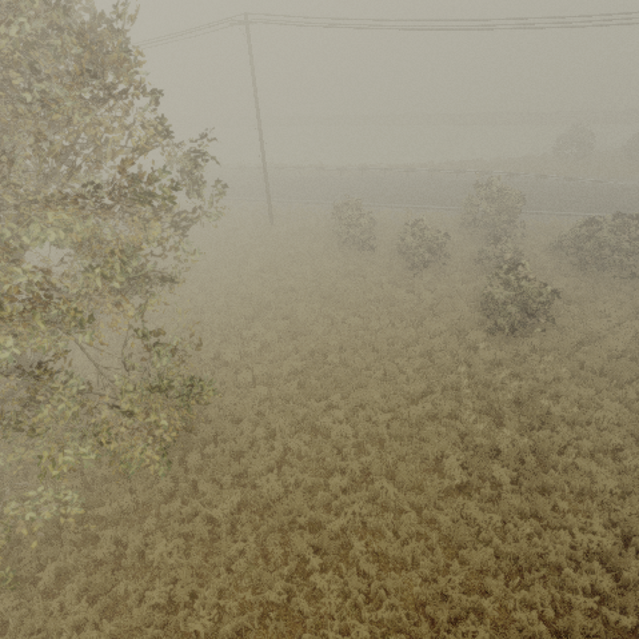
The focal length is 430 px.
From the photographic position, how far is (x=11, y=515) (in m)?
9.09

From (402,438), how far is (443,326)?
5.84 meters

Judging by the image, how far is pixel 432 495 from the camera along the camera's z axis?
11.6 metres

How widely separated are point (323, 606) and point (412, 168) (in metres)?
33.2

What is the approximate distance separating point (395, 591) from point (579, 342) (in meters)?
12.3

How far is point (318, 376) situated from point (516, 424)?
6.53 meters

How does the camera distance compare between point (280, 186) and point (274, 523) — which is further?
point (280, 186)

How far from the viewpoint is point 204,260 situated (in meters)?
24.5

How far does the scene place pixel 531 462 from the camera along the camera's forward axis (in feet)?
40.8

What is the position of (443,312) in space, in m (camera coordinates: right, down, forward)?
(5.35, -0.35, 18.87)

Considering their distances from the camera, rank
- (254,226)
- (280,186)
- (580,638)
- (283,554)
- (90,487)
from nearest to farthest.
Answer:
(580,638) < (283,554) < (90,487) < (254,226) < (280,186)

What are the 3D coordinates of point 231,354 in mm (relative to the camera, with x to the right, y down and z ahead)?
(-3446, 1297, 16502)

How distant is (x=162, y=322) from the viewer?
62.2 ft

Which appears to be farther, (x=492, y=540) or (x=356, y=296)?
(x=356, y=296)

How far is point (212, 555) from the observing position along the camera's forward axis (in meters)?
10.8

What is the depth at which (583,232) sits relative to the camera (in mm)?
20371

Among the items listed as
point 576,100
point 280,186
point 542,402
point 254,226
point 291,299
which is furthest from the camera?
point 576,100

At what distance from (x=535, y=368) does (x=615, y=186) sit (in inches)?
952

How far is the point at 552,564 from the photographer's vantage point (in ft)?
34.3

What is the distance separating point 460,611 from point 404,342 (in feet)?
30.9

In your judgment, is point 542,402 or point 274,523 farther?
point 542,402
